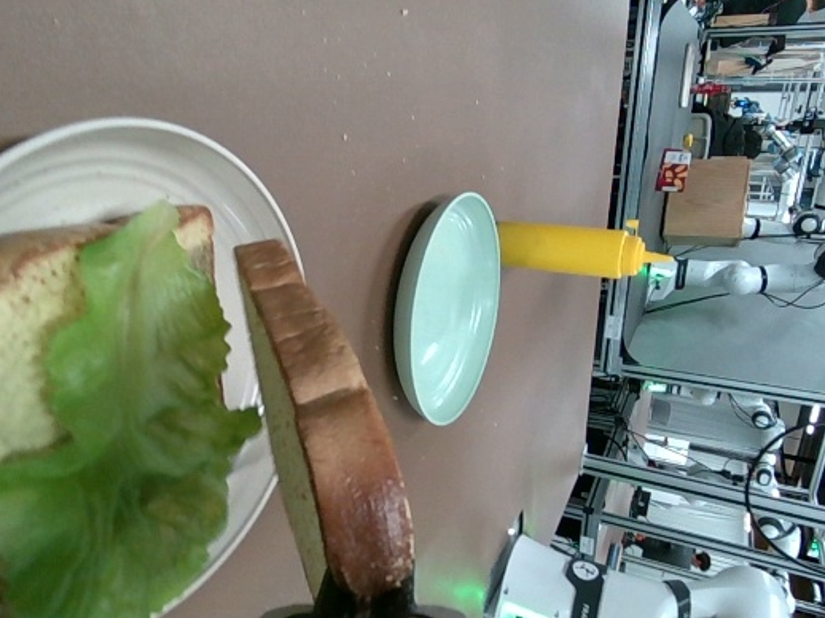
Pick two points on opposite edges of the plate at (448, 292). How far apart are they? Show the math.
Actual span ≈ 19.3 cm
Edge pixels: (436, 422), (456, 197)
Apparent span = sqrt((456 - 436)^2 + (422 - 197)^2) = 226 px
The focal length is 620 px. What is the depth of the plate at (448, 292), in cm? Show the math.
Distance = focal length * actual span / apparent span = 620 * 19.3 / 226 = 52.9 cm
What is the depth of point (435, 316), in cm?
54.1
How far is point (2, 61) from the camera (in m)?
0.197
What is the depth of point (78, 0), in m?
0.217
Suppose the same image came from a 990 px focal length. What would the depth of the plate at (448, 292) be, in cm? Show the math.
Distance = focal length * actual span / apparent span = 990 * 19.3 / 226 = 84.5 cm
